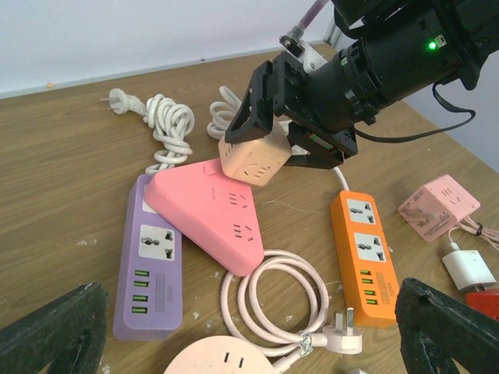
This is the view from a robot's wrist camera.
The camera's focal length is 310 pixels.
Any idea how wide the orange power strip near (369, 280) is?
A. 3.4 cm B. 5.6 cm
B. 5.6 cm
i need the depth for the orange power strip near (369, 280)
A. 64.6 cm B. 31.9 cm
B. 31.9 cm
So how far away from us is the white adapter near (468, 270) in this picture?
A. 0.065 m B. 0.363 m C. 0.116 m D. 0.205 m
B. 0.363 m
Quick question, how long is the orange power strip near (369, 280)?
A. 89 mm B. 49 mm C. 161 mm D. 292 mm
C. 161 mm
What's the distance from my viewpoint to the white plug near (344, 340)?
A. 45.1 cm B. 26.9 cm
B. 26.9 cm
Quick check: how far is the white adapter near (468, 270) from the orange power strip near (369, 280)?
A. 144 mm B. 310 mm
A. 144 mm
